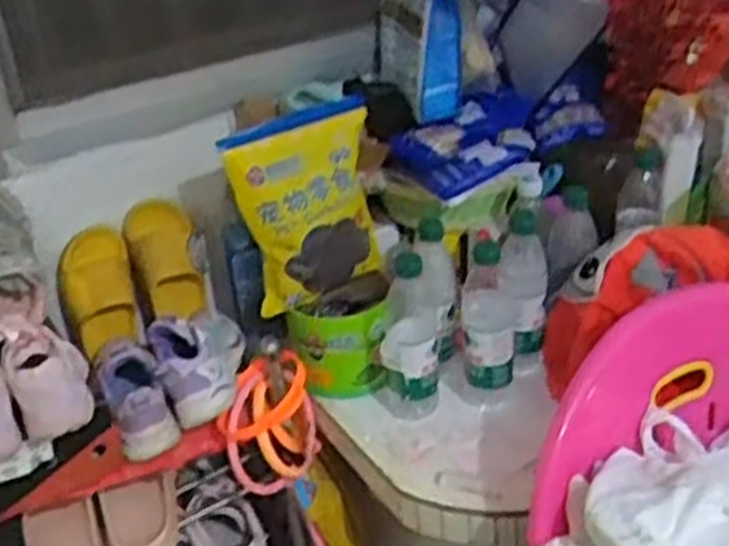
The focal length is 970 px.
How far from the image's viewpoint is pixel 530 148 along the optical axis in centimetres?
131.6

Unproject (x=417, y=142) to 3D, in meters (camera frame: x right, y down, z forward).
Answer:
(0.070, -0.171, 1.272)

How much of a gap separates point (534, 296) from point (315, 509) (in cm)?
39.6

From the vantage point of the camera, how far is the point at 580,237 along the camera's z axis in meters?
1.247

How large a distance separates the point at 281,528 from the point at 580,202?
24.28 inches

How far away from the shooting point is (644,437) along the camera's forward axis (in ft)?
3.440

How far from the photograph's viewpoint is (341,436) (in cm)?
120.5

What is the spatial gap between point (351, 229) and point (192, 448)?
1.054ft

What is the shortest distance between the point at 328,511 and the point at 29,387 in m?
0.450

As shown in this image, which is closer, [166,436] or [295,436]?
[166,436]

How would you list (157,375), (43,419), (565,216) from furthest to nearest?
(565,216) > (157,375) > (43,419)

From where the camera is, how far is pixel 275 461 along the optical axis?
118.4cm

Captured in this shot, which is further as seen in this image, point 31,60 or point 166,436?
point 31,60

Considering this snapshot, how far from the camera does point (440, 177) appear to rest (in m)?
1.278

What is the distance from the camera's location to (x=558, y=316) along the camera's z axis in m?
1.189

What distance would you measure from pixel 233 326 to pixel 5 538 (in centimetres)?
36.3

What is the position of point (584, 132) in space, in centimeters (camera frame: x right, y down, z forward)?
(30.1, -19.2, 132.1)

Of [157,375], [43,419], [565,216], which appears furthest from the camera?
[565,216]

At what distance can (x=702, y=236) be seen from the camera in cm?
114.8

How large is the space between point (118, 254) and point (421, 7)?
494mm

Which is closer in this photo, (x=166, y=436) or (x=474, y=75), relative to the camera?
(x=166, y=436)

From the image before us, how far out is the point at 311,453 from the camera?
4.166ft

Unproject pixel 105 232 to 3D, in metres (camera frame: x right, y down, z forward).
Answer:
(-0.325, -0.051, 1.226)
